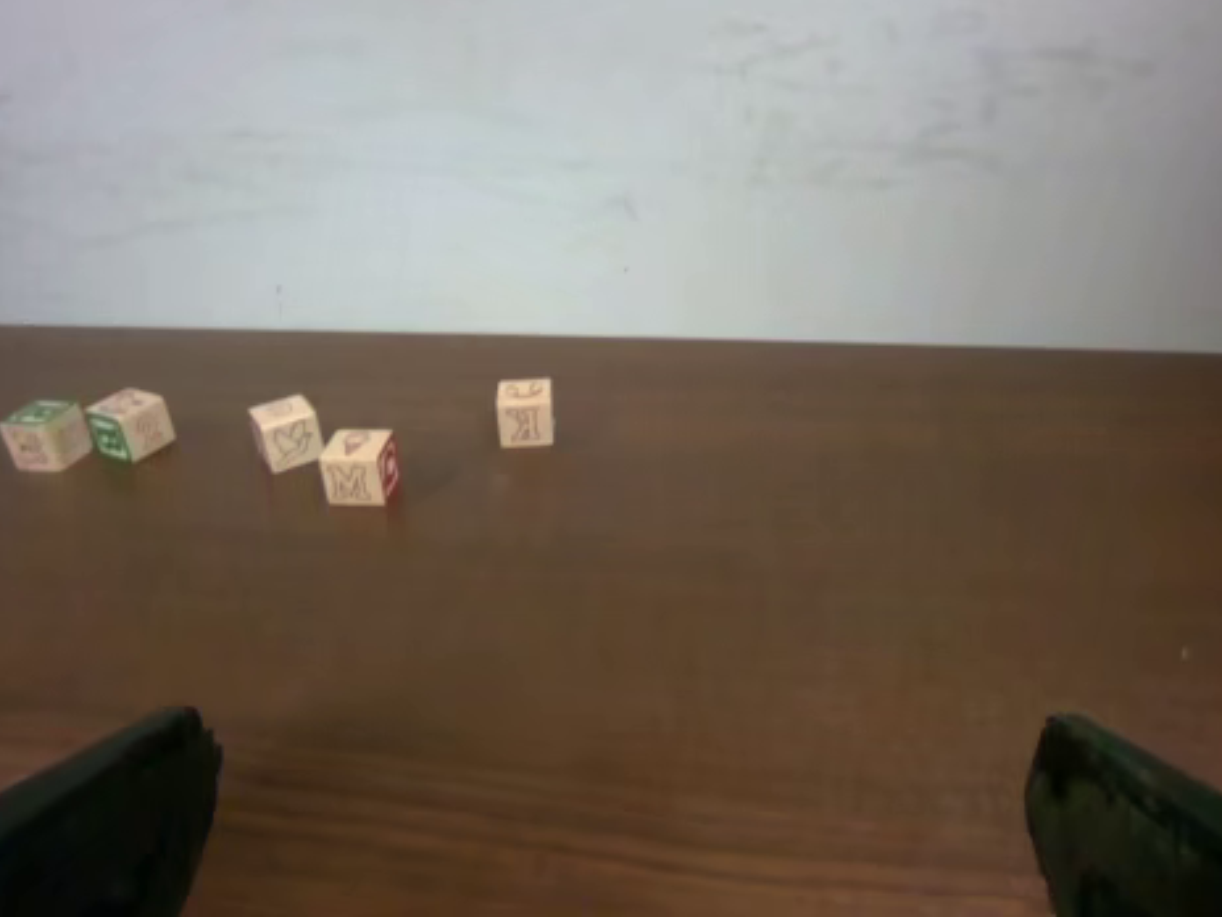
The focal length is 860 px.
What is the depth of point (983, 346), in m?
0.605
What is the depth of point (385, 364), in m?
0.599
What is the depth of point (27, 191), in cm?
62.7
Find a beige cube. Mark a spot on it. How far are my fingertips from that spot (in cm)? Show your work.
Where the fingertips would meet: pixel (615, 754), depth ≈ 9.5 cm
Beige cube: pixel (356, 459), depth ≈ 43.0 cm
Ahead = object depth − fingertip depth = 43.0 − 9.5 = 33.5 cm
Right of the fingertips ≈ -13.1 cm
Down from the fingertips ≈ -2.5 cm
Straight-line distance = √(ahead² + right² + down²) = √(33.5² + (-13.1)² + (-2.5)²) = 36.1 cm
